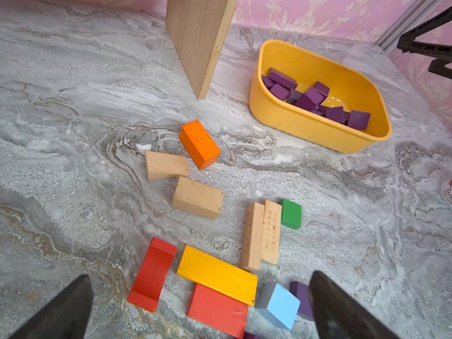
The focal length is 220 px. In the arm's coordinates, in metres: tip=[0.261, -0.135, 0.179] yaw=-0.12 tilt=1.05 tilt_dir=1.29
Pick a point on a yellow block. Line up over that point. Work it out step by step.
Yellow block: at (202, 269)
Going straight down, the gripper lands at: (161, 295)
Offset right in the picture ≈ 0.043 m
Offset up in the picture ≈ 0.022 m
Picture right, in the arm's axes = (cos(yaw), sin(yaw)) = (cos(-0.12), sin(-0.12)) = (0.993, -0.120)
Picture up, in the arm's axes = (-sin(yaw), cos(yaw)) = (0.120, 0.993)
Move = offset right × picture right + offset up × picture up = 0.043 × (0.993, -0.120) + 0.022 × (0.120, 0.993) = (0.045, 0.017) m
Target = tip + move = (0.261, -0.135) + (0.045, 0.017) = (0.306, -0.118) m
Length of the move = √(0.045² + 0.017²) = 0.048 m
Lined up already (within 0.02 m)? 0.048 ≥ 0.02, so no
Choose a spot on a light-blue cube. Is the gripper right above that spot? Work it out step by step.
Light-blue cube: at (277, 305)
Going straight down, the gripper lands at: (161, 295)
Offset right in the picture ≈ 0.119 m
Offset up in the picture ≈ -0.009 m
Picture right, in the arm's axes = (cos(yaw), sin(yaw)) = (cos(-0.12), sin(-0.12)) = (0.993, -0.120)
Picture up, in the arm's axes = (-sin(yaw), cos(yaw)) = (0.120, 0.993)
Move = offset right × picture right + offset up × picture up = 0.119 × (0.993, -0.120) + (-0.009) × (0.120, 0.993) = (0.117, -0.023) m
Target = tip + move = (0.261, -0.135) + (0.117, -0.023) = (0.378, -0.158) m
Length of the move = √(0.117² + (-0.023)²) = 0.119 m
Lined up (within 0.02 m)? 0.119 ≥ 0.02, so no
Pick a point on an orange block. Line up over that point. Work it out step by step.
Orange block: at (196, 139)
Going straight down, the gripper lands at: (161, 295)
Offset right in the picture ≈ 0.030 m
Offset up in the picture ≈ 0.174 m
Picture right, in the arm's axes = (cos(yaw), sin(yaw)) = (cos(-0.12), sin(-0.12)) = (0.993, -0.120)
Picture up, in the arm's axes = (-sin(yaw), cos(yaw)) = (0.120, 0.993)
Move = offset right × picture right + offset up × picture up = 0.030 × (0.993, -0.120) + 0.174 × (0.120, 0.993) = (0.051, 0.169) m
Target = tip + move = (0.261, -0.135) + (0.051, 0.169) = (0.312, 0.034) m
Length of the move = √(0.051² + 0.169²) = 0.177 m
Lined up already (within 0.02 m)? 0.177 ≥ 0.02, so no
